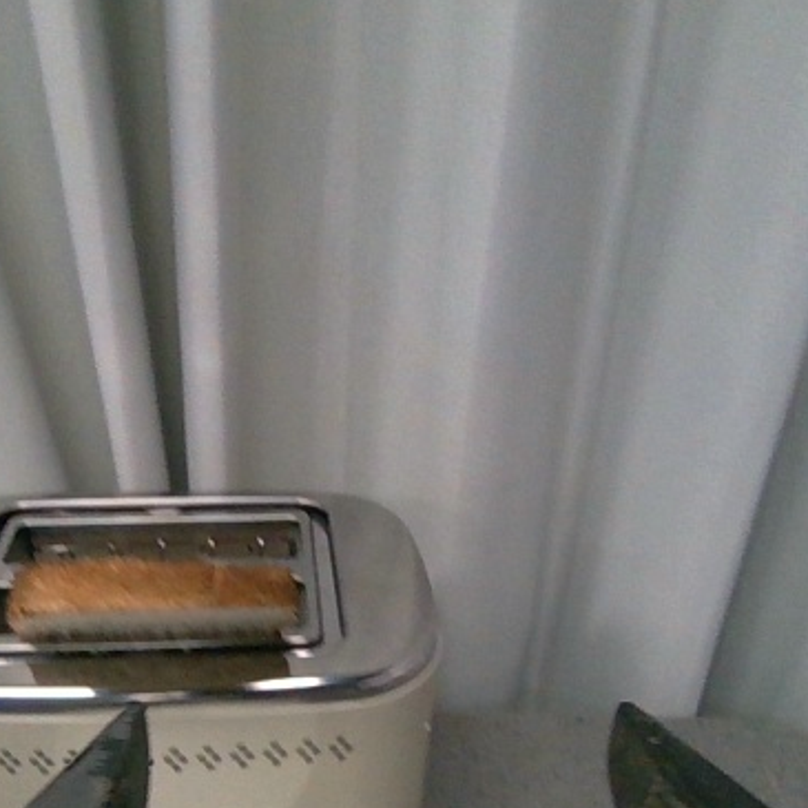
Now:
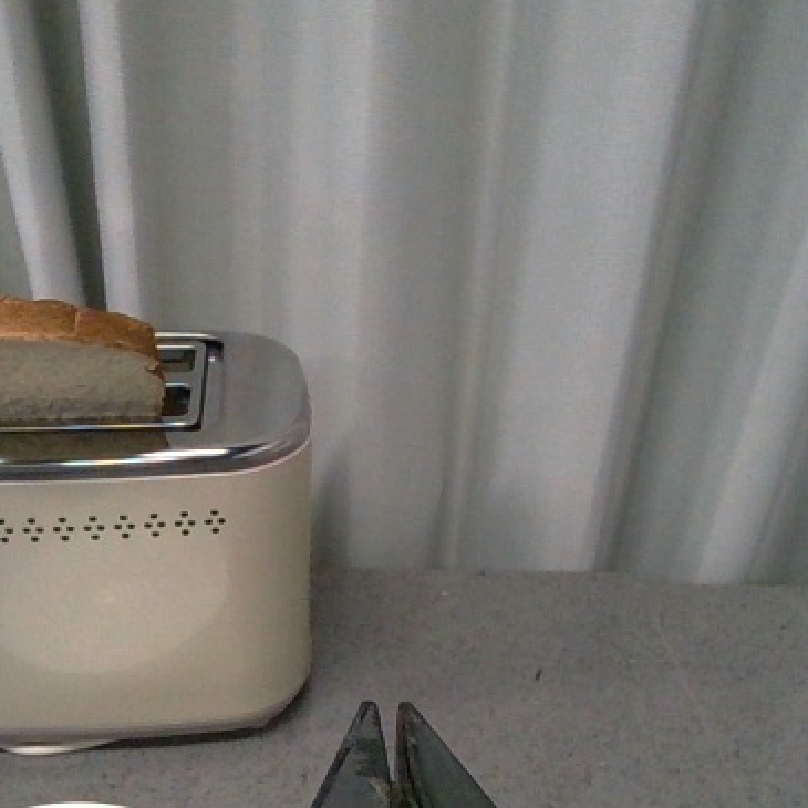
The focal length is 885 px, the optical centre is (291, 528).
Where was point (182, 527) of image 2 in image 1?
[304, 756]
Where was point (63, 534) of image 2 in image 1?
[174, 764]
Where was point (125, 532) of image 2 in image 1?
[242, 761]
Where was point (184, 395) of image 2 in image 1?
[299, 592]
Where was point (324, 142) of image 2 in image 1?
[429, 286]
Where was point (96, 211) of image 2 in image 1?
[177, 348]
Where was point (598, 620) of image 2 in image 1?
hidden
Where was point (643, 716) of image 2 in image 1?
out of view
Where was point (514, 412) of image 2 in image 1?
[617, 552]
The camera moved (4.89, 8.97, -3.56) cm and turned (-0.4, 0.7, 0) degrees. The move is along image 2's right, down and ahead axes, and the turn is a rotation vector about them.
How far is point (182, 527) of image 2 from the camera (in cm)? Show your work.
Match in image 1: (304, 756)
Lens distortion: small
Without the rotation = (304, 756) rotated by (0.4, -0.7, 0) degrees = (293, 749)
Parallax in y = 749 - 527 = 222 px
Pixels from centre = 749 - 528 = 221 px
Depth = (focal length * move down - pixels from centre * move ahead) / parallax = (885 * 8.97 - 221 * (-3.56)) / 222 = (7938.45 - (-786.76)) / 222 = 8725.21 / 222 = 39.3 cm
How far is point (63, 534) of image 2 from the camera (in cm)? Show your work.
Match in image 1: (174, 764)
Lens distortion: small
Without the rotation = (174, 764) rotated by (0.4, -0.7, 0) degrees = (163, 758)
Parallax in y = 758 - 534 = 224 px
Pixels from centre = 758 - 528 = 230 px
Depth = (focal length * move down - pixels from centre * move ahead) / parallax = (885 * 8.97 - 230 * (-3.56)) / 224 = (7938.45 - (-818.8)) / 224 = 8757.25 / 224 = 39.1 cm
